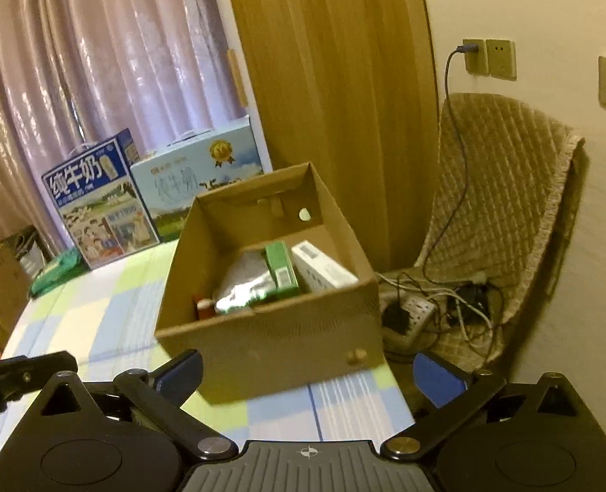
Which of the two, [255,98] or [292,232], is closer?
[292,232]

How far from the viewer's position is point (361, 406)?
30.4 centimetres

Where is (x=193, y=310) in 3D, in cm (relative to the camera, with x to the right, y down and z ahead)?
(-14.0, 8.0, 39.2)

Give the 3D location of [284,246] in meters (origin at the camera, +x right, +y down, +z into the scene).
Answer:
(-0.028, 0.000, 0.487)

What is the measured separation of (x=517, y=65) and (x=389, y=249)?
0.707 m

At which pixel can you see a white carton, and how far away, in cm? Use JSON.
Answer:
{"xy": [322, 271], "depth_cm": 38.8}

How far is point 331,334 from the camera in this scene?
0.299 metres

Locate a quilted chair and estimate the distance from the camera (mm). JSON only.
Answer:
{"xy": [503, 200], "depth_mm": 590}

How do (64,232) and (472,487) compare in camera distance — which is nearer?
(472,487)

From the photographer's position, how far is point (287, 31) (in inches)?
25.60

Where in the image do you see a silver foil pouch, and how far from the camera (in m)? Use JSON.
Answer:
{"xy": [245, 286], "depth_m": 0.406}

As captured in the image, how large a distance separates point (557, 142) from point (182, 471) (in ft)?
2.051

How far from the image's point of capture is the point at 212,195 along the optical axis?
0.549 meters

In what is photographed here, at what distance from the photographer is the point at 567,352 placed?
1.758 ft

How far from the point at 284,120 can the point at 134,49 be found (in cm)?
107.4

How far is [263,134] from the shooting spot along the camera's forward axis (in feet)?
2.529

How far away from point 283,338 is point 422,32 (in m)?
0.859

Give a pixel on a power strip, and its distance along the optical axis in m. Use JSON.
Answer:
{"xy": [413, 318], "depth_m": 0.757}

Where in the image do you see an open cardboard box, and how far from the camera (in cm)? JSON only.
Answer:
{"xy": [266, 348], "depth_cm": 29.6}

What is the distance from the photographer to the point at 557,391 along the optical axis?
6.1cm

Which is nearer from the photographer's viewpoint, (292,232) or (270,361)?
(270,361)

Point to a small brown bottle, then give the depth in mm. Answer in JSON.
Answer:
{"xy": [205, 308], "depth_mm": 388}

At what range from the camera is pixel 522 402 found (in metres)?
0.065
